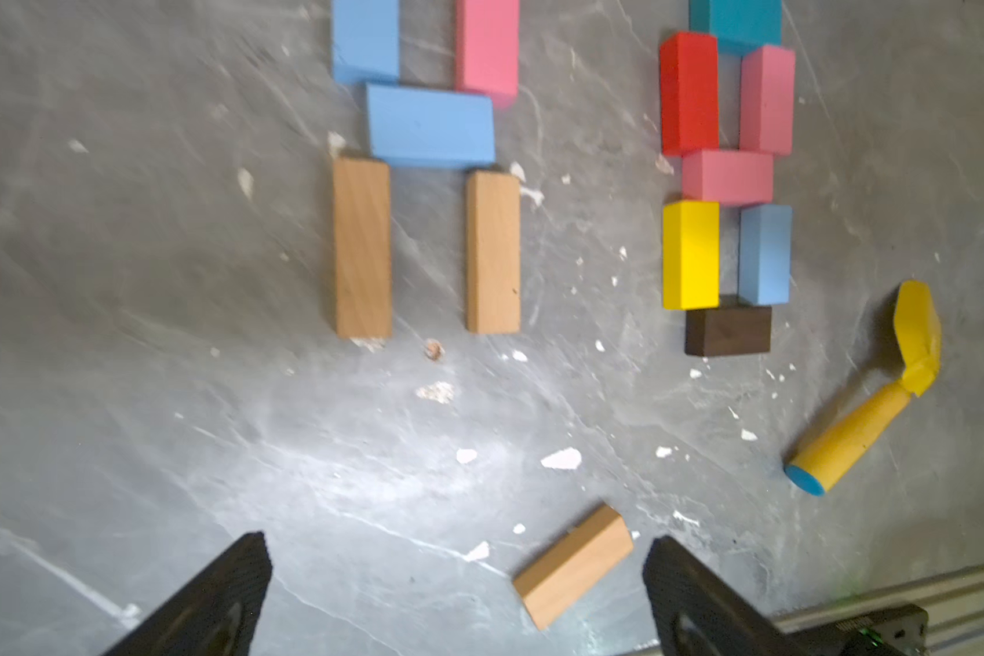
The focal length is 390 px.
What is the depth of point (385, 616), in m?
0.21
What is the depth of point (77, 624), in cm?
16.5
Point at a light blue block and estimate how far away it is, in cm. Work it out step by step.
Pixel: (352, 59)
Opposite edges: (332, 42), (399, 42)
Apparent span = 399 - 332 = 67 px
Physical span ≈ 3.0 cm
Distance from the camera = focal length * physical span / apparent span = 390 * 3.0 / 67 = 17.5 cm
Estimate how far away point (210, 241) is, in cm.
17.2
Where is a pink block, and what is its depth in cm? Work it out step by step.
Pixel: (769, 64)
Opposite edges: (740, 99), (794, 101)
Apparent span = sqrt((794 - 740)^2 + (101 - 99)^2) = 54 px
Physical span ≈ 3.4 cm
Distance from the camera = focal length * physical span / apparent span = 390 * 3.4 / 54 = 24.6 cm
